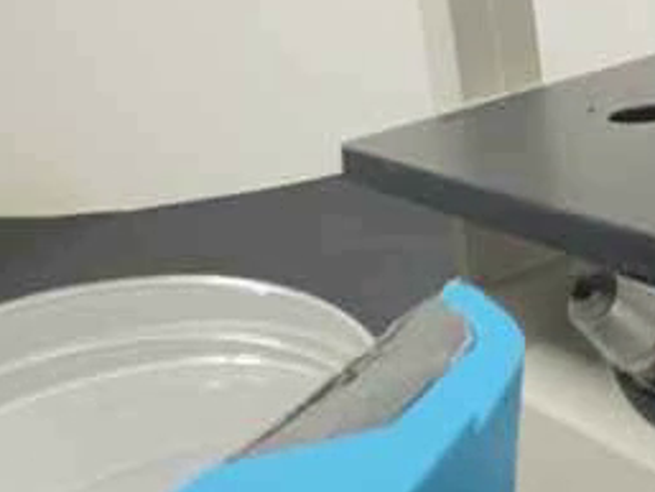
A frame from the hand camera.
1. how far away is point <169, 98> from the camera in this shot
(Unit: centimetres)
111.9 cm.
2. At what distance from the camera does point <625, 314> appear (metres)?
0.303 m.
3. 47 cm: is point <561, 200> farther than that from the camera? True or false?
False.
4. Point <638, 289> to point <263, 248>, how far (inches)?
26.5 in.
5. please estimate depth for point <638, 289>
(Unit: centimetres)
30.4 cm.
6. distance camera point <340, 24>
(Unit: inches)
42.6 in.
